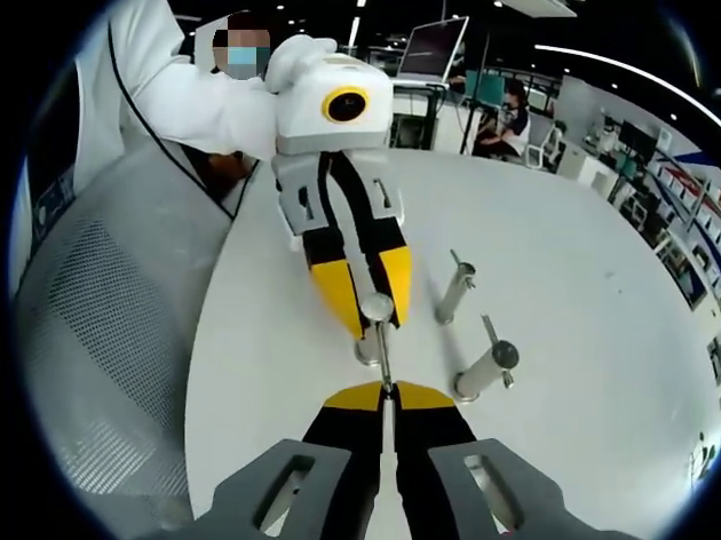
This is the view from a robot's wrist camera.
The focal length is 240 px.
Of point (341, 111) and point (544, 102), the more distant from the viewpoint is point (544, 102).
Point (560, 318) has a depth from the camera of 19.8 cm.
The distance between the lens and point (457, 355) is 17.7 cm.
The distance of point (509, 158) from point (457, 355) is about 241.6 cm.
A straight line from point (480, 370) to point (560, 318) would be 16.6 cm long.
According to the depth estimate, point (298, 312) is 20.3 cm from the camera.
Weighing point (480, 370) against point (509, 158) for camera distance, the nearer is point (480, 370).
